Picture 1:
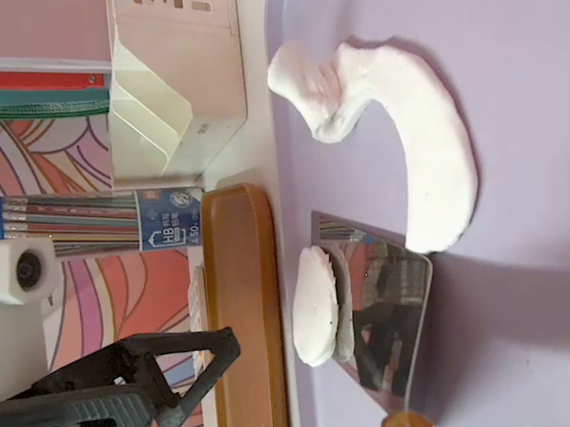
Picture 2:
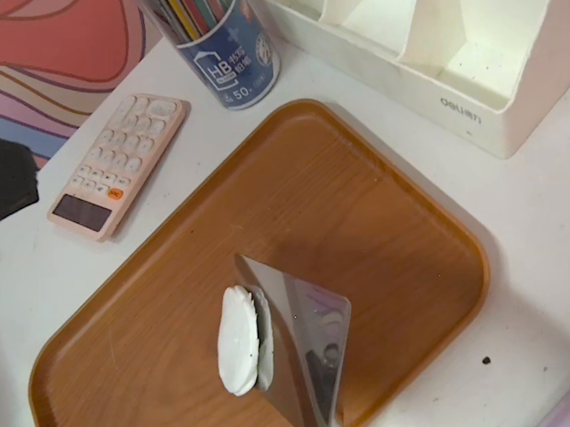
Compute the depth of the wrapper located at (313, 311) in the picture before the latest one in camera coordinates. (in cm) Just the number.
27.3
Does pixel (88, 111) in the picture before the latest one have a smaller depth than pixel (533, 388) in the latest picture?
No
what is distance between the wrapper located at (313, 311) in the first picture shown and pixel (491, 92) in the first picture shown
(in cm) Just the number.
14.6
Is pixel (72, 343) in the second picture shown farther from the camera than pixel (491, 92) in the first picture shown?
Yes
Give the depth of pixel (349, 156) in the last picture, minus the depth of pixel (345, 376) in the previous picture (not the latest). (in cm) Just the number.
6.1
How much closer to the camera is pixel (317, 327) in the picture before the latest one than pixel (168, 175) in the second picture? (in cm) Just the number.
18.6
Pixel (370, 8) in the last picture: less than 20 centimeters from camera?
No
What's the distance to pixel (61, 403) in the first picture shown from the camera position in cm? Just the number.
26.8
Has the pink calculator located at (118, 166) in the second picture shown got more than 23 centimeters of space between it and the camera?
Yes
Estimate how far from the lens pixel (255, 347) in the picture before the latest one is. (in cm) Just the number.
48.2
